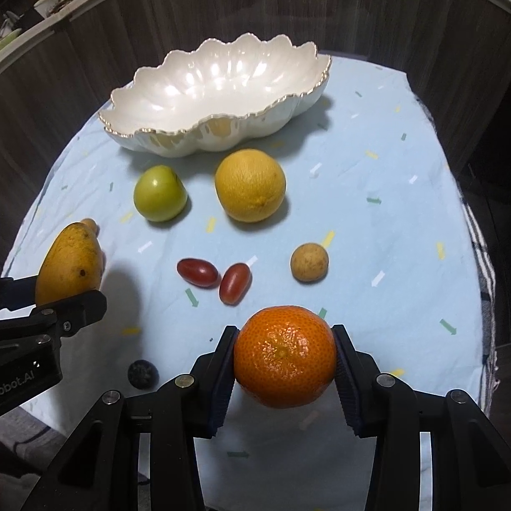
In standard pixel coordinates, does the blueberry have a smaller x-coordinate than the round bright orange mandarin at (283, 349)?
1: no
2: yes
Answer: 2
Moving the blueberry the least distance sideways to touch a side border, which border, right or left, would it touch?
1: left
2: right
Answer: 1
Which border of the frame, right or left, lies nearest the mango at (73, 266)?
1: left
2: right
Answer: 1
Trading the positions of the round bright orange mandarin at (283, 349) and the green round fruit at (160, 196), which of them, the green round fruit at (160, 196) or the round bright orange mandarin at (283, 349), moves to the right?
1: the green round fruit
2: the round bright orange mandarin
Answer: 1
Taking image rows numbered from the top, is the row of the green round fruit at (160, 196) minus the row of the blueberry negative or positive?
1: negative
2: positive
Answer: 1
